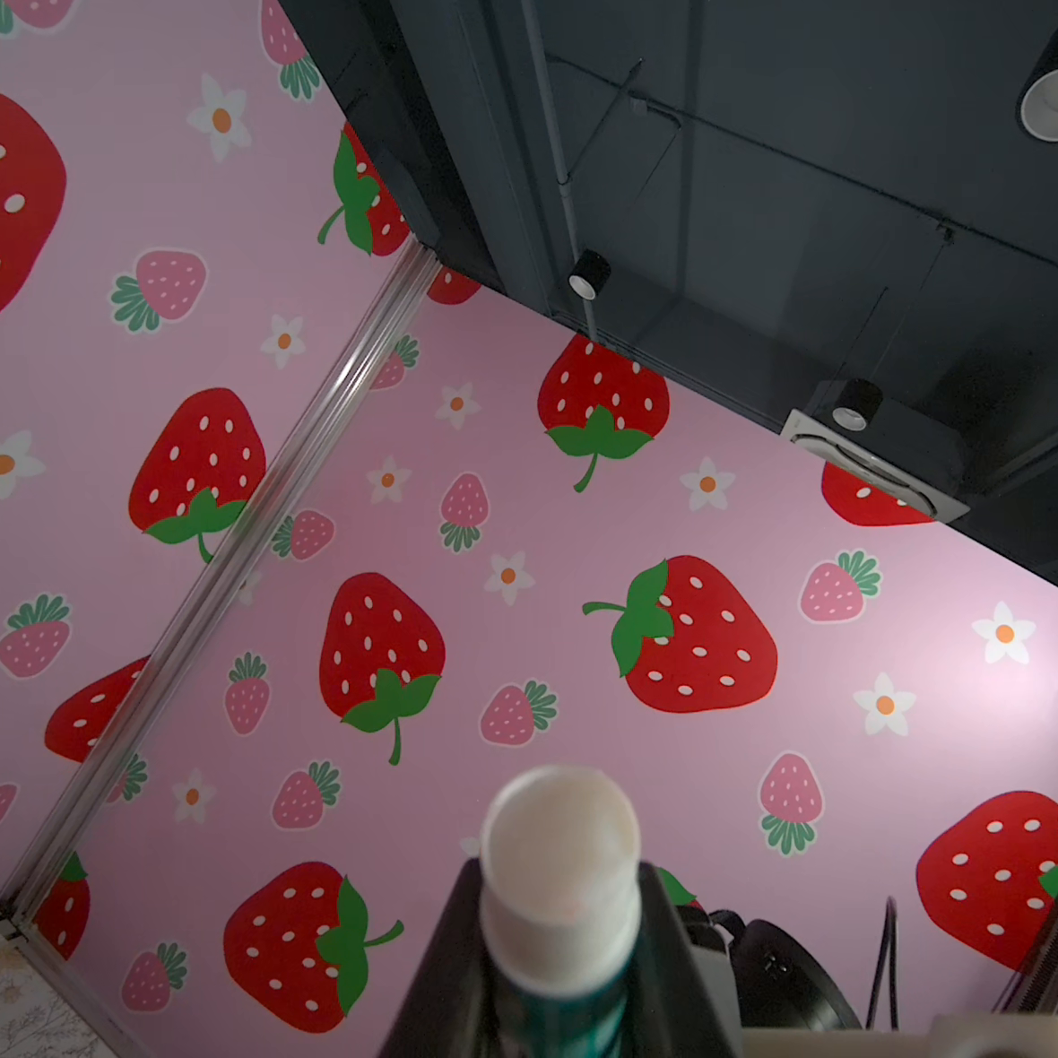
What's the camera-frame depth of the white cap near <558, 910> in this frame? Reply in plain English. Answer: The white cap near <558, 910> sits 6.3 cm from the camera.
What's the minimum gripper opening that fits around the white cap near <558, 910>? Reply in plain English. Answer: The width of the white cap near <558, 910> is 1.7 cm.
